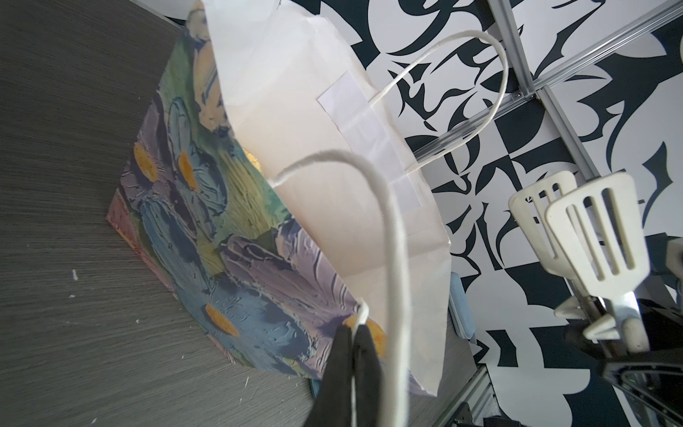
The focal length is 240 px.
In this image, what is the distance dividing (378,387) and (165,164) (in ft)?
0.492

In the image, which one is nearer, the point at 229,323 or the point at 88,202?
the point at 229,323

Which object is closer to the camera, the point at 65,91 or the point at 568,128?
the point at 65,91

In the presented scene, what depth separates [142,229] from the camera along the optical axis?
0.208 m

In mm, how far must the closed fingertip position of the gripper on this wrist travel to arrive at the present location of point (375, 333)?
20

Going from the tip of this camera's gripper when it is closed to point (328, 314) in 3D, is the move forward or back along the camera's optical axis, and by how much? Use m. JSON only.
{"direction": "forward", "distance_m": 0.021}

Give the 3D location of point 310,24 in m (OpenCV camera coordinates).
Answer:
(-0.025, -0.121, 0.167)

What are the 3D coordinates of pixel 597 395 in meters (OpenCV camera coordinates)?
(0.675, 0.468, 0.636)

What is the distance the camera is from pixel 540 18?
555 millimetres

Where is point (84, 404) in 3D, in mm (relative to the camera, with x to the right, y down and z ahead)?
(-223, 156, 203)

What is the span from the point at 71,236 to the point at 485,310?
39.14 inches

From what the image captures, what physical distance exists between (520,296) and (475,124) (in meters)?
0.555

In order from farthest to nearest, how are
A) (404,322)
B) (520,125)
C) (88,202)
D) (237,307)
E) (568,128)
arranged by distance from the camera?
(520,125) → (568,128) → (88,202) → (237,307) → (404,322)

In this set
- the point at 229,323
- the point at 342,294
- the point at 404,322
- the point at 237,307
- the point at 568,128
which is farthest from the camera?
the point at 568,128

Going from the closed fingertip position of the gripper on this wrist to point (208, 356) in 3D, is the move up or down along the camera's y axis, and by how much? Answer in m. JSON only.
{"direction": "down", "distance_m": 0.109}

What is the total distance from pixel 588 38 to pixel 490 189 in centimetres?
43.0

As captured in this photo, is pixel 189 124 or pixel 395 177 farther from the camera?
pixel 395 177

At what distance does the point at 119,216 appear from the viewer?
0.228 meters

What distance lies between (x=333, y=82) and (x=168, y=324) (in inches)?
11.45

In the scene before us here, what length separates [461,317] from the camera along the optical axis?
756mm

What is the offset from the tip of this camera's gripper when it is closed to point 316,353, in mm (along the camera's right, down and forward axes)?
(-18, 35, 58)

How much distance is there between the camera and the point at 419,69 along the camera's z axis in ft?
2.081

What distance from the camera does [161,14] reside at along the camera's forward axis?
15.35 inches

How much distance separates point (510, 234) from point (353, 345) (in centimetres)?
87.7

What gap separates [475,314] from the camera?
840 millimetres

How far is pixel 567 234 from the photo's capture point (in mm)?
173

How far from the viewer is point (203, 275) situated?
0.184 metres
